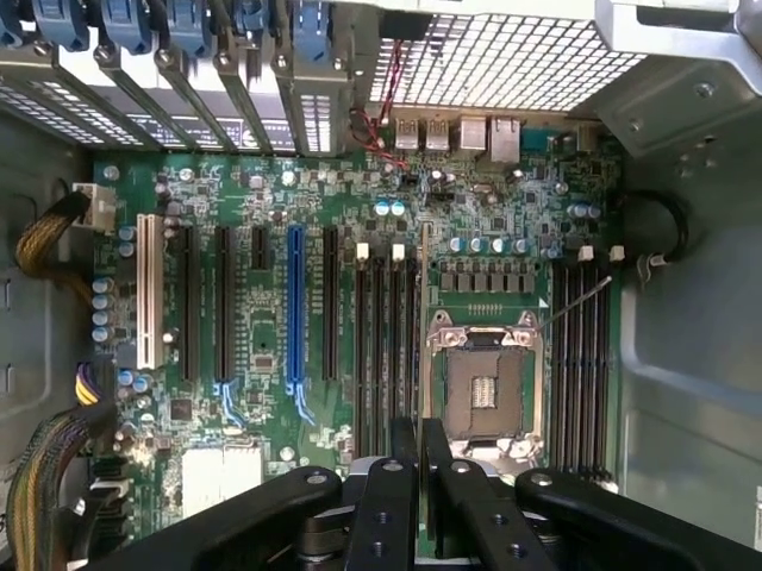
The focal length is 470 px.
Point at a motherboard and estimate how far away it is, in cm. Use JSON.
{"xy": [289, 303], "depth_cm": 27.1}
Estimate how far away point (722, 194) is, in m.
0.222
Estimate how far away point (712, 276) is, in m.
0.231
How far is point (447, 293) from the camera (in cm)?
28.9
